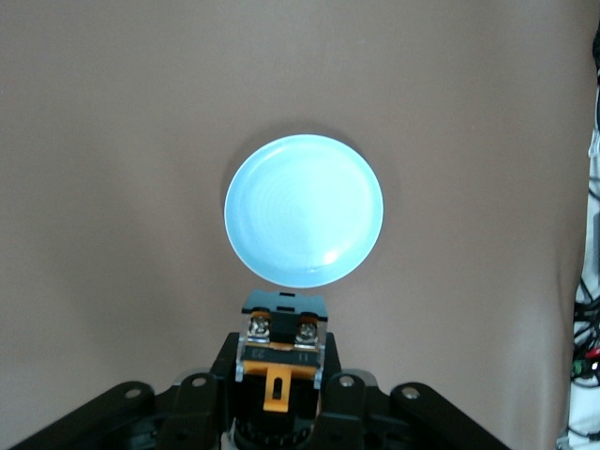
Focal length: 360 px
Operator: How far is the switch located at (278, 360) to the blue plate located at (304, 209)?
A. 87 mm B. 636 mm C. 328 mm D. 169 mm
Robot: C. 328 mm
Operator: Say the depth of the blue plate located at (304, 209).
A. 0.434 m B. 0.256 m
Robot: A. 0.434 m
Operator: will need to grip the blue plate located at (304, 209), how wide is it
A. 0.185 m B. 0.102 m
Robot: A. 0.185 m
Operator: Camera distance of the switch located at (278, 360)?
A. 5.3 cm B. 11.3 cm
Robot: B. 11.3 cm
